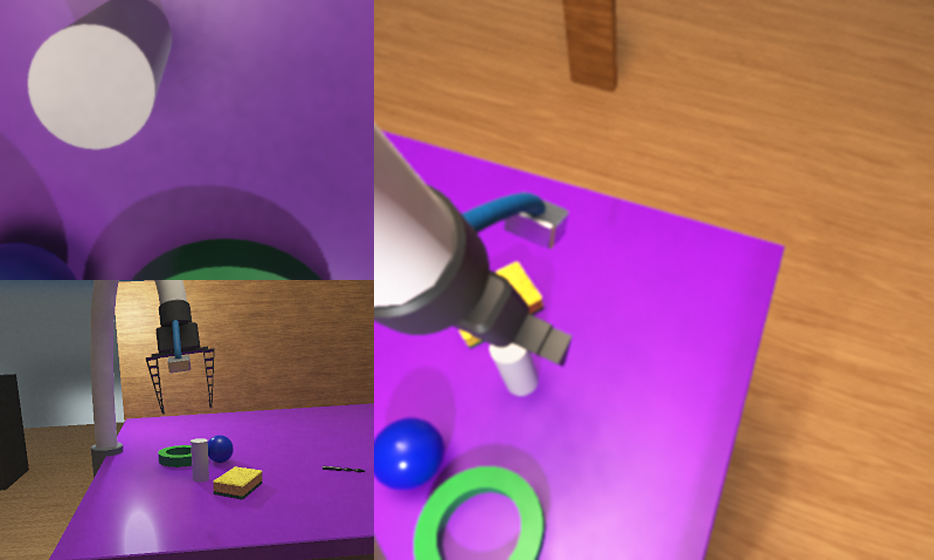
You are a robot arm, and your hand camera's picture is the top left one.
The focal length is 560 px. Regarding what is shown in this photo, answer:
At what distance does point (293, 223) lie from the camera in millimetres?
260

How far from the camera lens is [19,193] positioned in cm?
25.9

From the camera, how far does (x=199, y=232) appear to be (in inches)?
10.35

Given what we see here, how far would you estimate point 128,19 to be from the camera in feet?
0.555

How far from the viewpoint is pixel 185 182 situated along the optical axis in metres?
0.254

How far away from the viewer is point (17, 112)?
0.246 m

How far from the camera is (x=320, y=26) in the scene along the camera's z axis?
230 millimetres

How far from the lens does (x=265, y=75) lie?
0.237 metres
